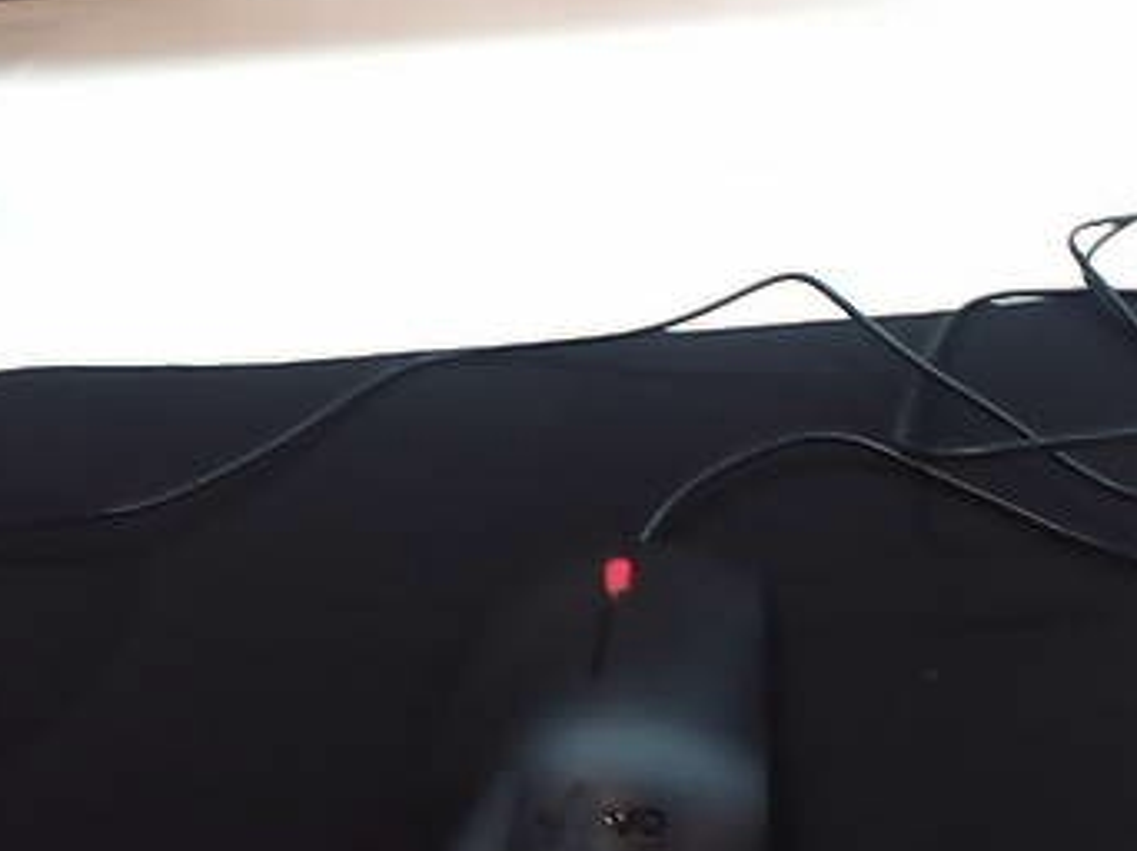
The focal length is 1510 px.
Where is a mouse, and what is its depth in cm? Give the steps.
Position in the image: (616, 679)
Endpoints: (447, 759), (769, 759)
Size in the image = 769 − 447 = 322 px
True size ≈ 5.6 cm
Depth = focal length × true size / size in the image = 1510 × 5.6 / 322 = 26.3 cm
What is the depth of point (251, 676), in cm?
32.2
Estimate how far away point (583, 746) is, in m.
0.253
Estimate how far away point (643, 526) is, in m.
0.350
